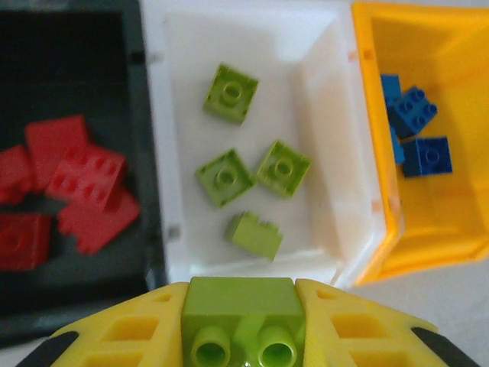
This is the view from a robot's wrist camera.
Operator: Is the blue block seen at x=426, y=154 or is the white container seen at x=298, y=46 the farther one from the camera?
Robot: blue block
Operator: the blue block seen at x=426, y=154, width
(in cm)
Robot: 3.6
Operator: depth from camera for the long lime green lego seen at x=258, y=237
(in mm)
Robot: 198
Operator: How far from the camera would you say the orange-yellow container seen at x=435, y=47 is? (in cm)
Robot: 22.4
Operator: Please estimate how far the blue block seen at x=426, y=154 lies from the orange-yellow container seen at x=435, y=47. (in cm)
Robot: 8.1
